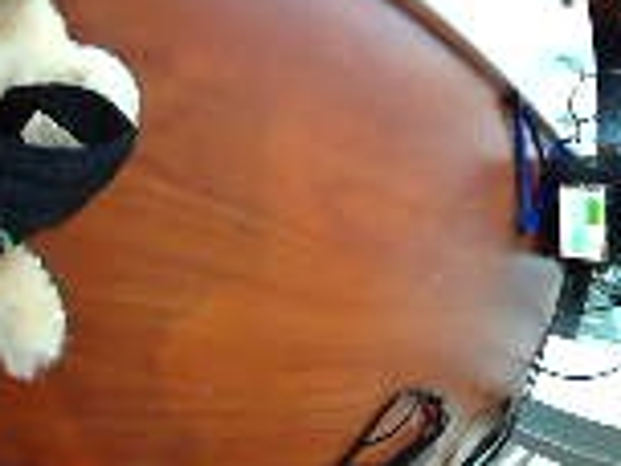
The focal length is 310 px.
depth at the point at (202, 222):
0.164 m
depth at the point at (63, 255):
0.132 m
line length the point at (63, 255) to the point at (324, 345):
0.169 m
farther item, the point at (279, 202) vs the point at (451, 333):
the point at (451, 333)
farther-by the point at (263, 374) vs the point at (71, 300):
0.063 m
true distance the point at (71, 300) to the point at (202, 222):
0.083 m
the point at (324, 345) z distance from camera:
0.220 m
3D dist the point at (263, 374) to the point at (451, 333):
0.190 m
